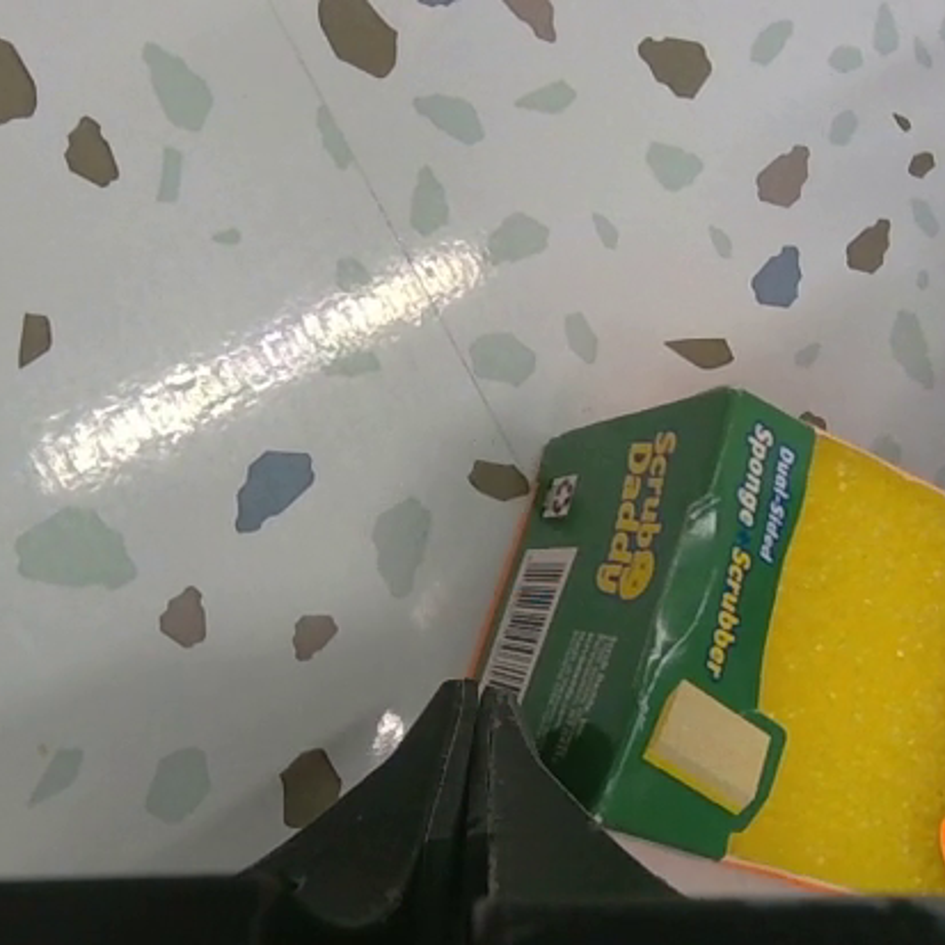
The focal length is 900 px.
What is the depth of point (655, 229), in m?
0.21
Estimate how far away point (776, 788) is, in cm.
13.7
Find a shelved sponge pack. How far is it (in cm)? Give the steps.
Location: (774, 653)
Opposite edges: (772, 869), (901, 473)
Size in pixels = √((901 − 772)² + (869 − 473)²) = 416 px
Real size ≈ 6.8 cm
Distance = focal length × real size / size in pixels = 900 × 6.8 / 416 = 14.7 cm
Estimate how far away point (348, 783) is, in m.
0.18
